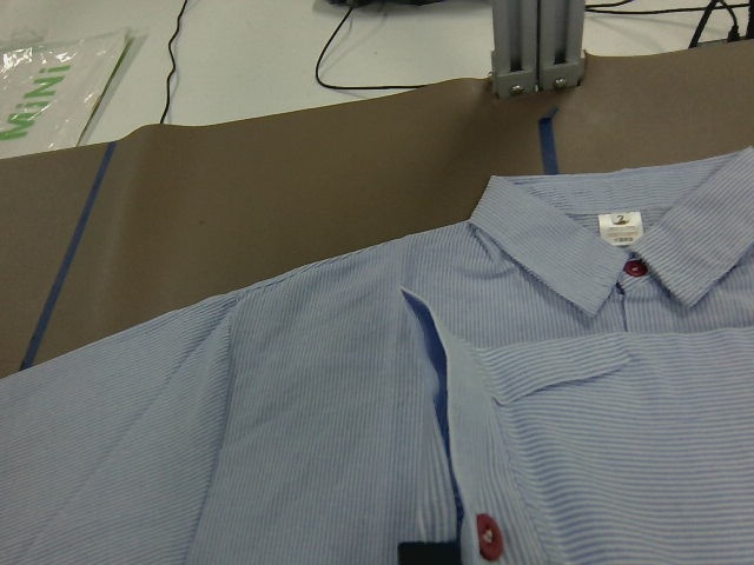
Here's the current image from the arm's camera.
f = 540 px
Hey, how wide's the white collar label? -> 1.0 inches.
